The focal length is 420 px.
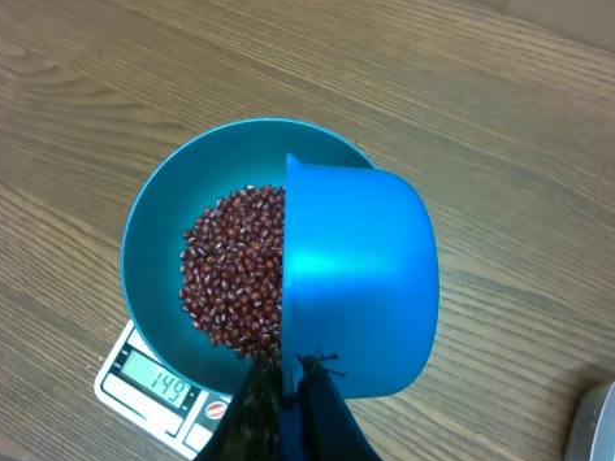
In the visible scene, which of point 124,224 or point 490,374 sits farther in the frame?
point 124,224

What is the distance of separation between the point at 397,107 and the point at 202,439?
31.7 centimetres

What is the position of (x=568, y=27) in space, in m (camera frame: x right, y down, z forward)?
(0.253, -0.197, 0.409)

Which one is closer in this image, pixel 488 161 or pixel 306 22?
pixel 488 161

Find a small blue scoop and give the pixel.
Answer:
[356,283]

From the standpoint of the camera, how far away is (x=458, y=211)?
1.173ft

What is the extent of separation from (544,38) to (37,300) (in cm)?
51.4

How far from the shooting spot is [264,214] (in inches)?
11.96

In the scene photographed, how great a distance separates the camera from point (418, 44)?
40.6cm

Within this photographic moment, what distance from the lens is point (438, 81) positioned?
0.39m

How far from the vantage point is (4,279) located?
0.34 m

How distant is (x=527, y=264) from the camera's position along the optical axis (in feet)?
1.13

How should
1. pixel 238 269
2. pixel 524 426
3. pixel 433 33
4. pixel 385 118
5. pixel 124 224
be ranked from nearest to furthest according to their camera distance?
pixel 238 269, pixel 524 426, pixel 124 224, pixel 385 118, pixel 433 33

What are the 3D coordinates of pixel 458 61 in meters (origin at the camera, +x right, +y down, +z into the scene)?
(0.143, -0.160, 0.400)

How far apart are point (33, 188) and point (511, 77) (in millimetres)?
445

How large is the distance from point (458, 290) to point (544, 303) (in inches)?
2.67

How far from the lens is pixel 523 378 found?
1.047 ft

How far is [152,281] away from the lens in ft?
0.87
